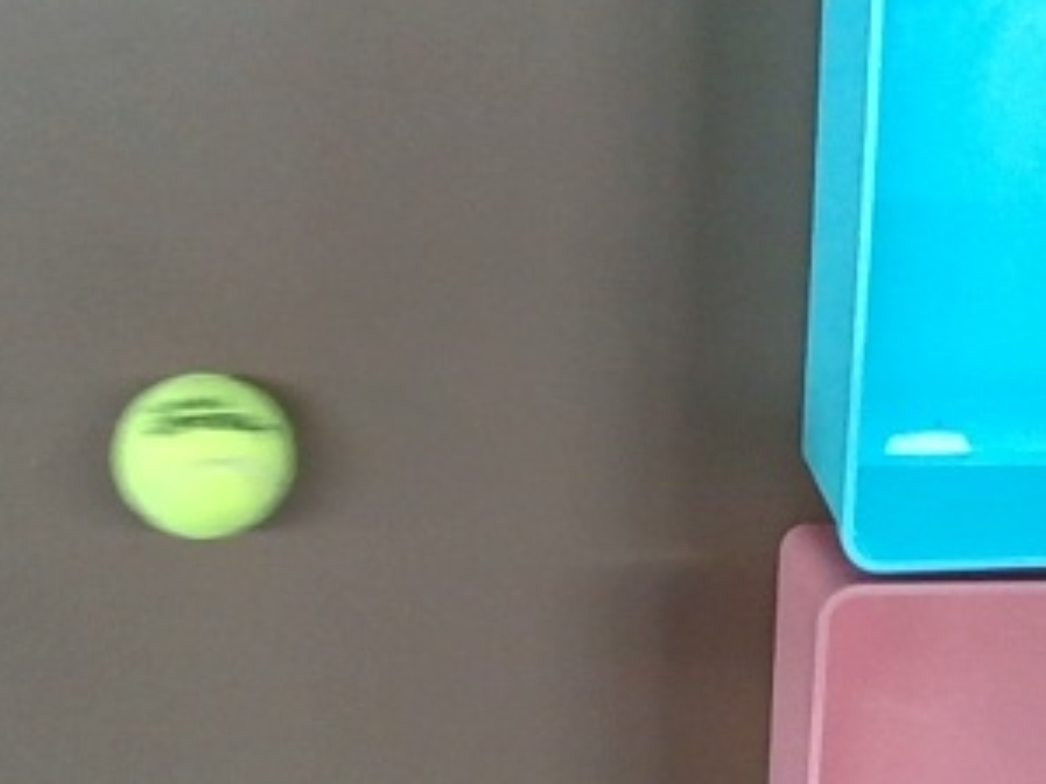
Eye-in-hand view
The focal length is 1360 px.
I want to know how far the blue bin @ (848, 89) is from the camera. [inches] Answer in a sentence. Looking through the camera, the blue bin @ (848, 89) is about 19.1 inches away.
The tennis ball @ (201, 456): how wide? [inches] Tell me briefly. Measured across, the tennis ball @ (201, 456) comes to 3.0 inches.
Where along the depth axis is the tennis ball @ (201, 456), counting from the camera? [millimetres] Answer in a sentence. The distance between the lens and the tennis ball @ (201, 456) is 535 millimetres.
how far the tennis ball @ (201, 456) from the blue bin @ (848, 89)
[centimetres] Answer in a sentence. A straight line from the tennis ball @ (201, 456) to the blue bin @ (848, 89) would be 28.1 centimetres long.
